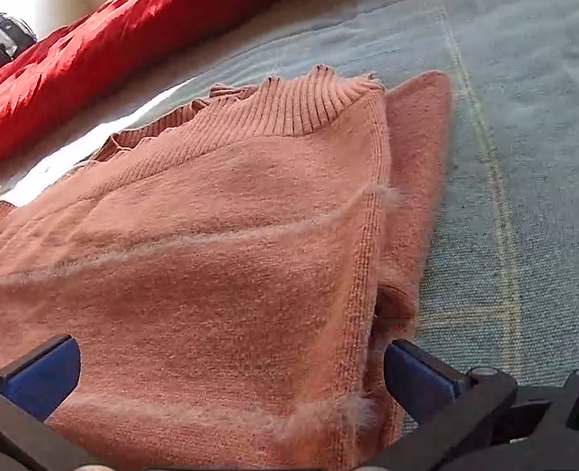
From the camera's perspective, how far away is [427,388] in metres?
0.113

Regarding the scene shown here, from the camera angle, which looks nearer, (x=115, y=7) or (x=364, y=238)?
(x=364, y=238)

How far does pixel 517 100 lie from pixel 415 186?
0.099 m

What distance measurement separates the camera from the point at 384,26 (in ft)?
1.235

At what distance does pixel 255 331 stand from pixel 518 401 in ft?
0.391

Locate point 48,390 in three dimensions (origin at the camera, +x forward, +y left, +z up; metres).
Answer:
(0.110, 0.063, -0.042)

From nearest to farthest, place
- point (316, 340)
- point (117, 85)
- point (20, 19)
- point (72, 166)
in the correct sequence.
point (316, 340)
point (72, 166)
point (117, 85)
point (20, 19)

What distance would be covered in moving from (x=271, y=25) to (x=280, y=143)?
1.021 ft

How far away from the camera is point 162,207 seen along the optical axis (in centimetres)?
27.8

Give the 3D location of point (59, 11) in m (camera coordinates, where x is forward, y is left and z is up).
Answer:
(2.154, 1.227, 1.234)

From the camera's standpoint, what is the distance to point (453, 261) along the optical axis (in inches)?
7.41

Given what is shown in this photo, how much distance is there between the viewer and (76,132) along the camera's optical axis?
0.643 meters

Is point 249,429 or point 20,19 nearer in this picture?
point 249,429

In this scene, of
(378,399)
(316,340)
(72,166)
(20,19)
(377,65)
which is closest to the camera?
(378,399)

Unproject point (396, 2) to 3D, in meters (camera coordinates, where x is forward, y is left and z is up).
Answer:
(0.401, -0.106, 0.217)

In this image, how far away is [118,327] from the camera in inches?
9.14

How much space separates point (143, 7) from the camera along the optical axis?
622 millimetres

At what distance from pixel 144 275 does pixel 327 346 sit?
120 millimetres

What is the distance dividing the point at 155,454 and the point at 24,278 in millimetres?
212

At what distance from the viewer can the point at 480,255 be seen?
0.603 ft

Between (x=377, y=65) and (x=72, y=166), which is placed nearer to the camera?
(x=377, y=65)

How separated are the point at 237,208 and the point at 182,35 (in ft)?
1.523

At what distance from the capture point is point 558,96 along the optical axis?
221mm
